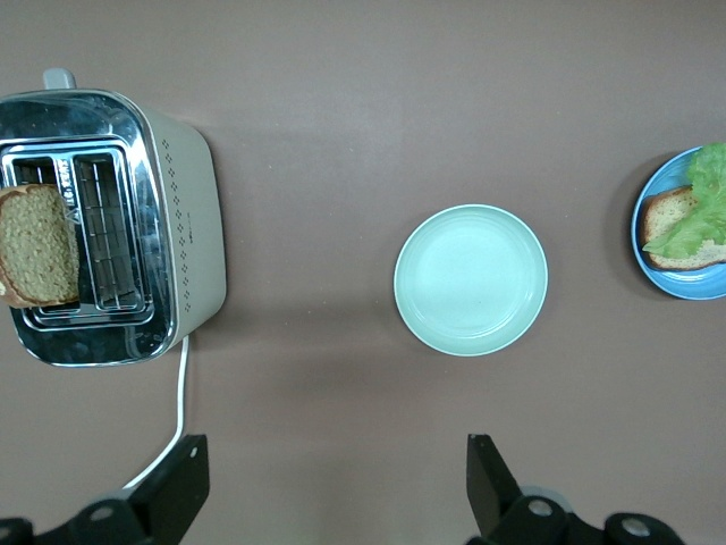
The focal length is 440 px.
Prompt: To grab the toaster, should the operator jog the gripper to the right or left, as seen in the camera image?
Response: Left

Prompt: Would rotating the camera to the right push the toaster further from the centre of view?
Response: Yes

